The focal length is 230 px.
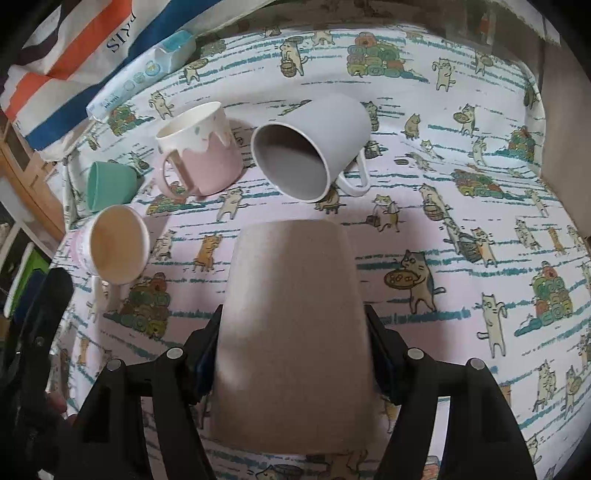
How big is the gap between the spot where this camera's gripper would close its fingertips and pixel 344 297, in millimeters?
52

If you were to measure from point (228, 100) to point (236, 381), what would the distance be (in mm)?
310

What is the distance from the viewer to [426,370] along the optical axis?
6.2cm

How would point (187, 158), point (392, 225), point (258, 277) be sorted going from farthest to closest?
1. point (187, 158)
2. point (392, 225)
3. point (258, 277)

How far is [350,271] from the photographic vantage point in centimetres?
9.2

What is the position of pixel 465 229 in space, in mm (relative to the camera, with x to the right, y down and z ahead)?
(157, -18, 167)

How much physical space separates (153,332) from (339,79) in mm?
336

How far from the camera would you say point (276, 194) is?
0.23 metres

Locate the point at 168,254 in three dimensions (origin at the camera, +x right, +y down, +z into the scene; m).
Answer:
(-0.134, 0.005, 0.212)

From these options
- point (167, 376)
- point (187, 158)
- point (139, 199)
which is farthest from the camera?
point (139, 199)

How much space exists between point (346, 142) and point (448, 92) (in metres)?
0.20

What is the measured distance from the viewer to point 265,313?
7.6 centimetres

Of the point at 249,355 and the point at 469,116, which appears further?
the point at 469,116

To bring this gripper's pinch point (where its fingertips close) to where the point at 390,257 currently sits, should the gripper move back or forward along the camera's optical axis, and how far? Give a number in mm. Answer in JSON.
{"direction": "forward", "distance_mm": 35}

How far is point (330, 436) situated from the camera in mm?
53

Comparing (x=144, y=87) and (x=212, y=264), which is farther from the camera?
(x=144, y=87)

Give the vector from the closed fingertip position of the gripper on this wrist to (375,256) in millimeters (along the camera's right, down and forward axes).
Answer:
(61, -31, 38)

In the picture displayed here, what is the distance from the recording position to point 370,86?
8.66 inches

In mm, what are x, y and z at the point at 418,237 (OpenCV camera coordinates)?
(101, -10, 169)

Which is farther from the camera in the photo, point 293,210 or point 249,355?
point 293,210

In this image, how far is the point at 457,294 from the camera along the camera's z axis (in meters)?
0.13

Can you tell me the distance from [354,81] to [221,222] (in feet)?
0.76

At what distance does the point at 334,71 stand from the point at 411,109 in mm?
117

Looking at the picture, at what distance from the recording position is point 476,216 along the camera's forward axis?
17.1 cm

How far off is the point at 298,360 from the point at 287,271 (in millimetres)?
34

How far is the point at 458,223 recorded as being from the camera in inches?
6.78

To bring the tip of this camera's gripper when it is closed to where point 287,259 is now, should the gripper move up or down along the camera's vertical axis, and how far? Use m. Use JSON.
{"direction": "up", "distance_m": 0.032}
